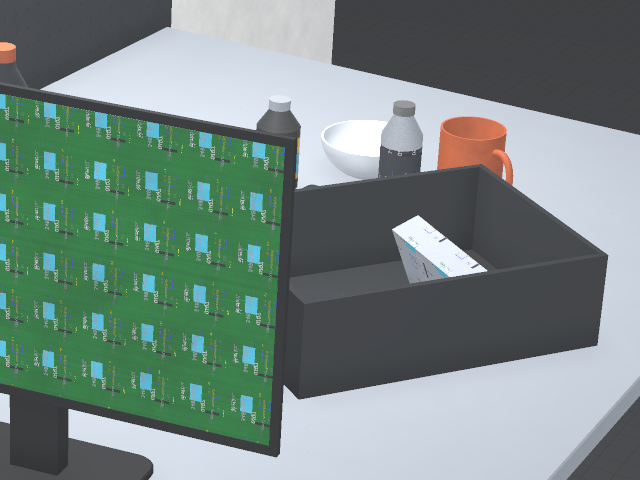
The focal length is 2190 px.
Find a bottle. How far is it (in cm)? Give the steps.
Position in the image: (401, 142)
Edge pixels: (381, 138), (422, 141)
Size in the image = √((422 − 381)² + (141 − 138)²) = 41 px
Physical size ≈ 5.5 cm
Distance = focal length × physical size ÷ size in the image = 2190 × 5.5 ÷ 41 = 293.8 cm
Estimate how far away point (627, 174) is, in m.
3.153
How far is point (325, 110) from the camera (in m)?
3.322
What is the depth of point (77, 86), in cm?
335.6
